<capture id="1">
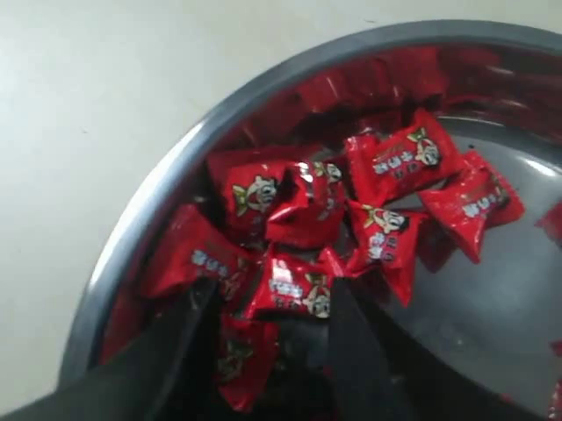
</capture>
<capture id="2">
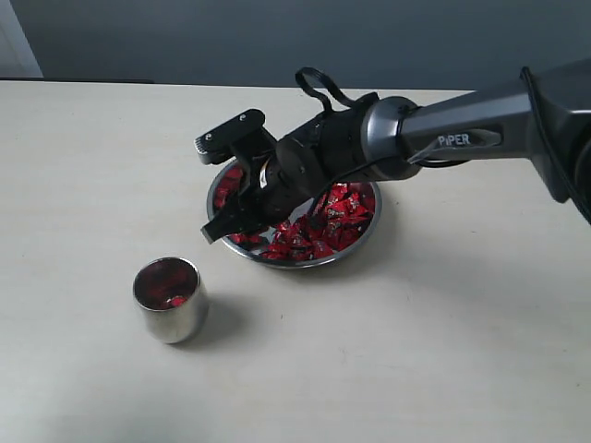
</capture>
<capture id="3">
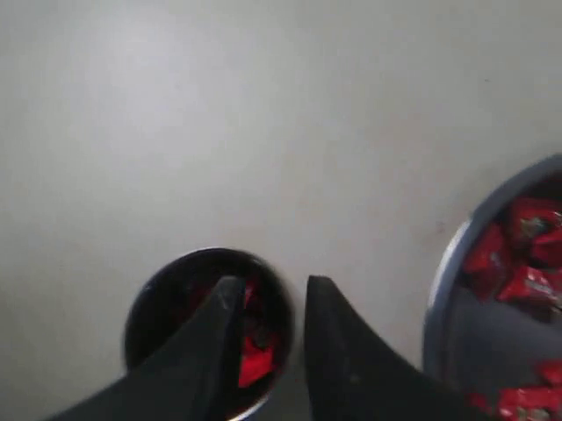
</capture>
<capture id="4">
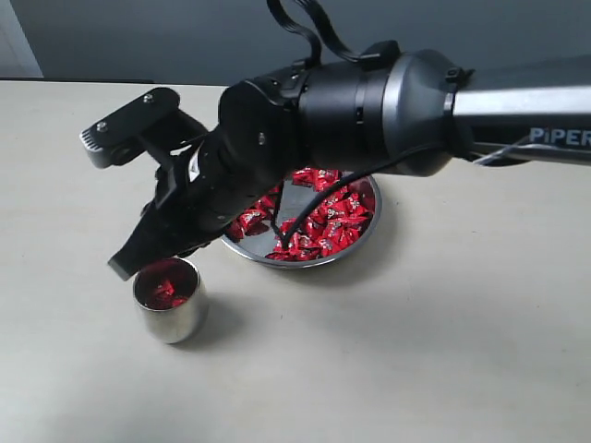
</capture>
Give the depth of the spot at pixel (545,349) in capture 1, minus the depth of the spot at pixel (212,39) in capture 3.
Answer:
-13.1 cm.
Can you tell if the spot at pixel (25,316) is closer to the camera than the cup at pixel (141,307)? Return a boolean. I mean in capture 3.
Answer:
False
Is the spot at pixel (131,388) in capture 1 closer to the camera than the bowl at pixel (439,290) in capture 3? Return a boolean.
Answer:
True
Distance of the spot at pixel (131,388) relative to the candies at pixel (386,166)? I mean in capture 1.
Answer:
11.5 cm.
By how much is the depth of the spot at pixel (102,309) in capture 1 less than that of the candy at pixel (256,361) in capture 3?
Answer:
7.0 cm.
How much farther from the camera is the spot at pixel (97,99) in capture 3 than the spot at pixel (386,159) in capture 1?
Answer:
12.3 cm.
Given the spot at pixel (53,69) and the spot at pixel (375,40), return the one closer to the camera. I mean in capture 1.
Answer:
The spot at pixel (375,40).
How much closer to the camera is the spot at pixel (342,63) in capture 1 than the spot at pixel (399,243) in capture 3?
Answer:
11.2 cm.
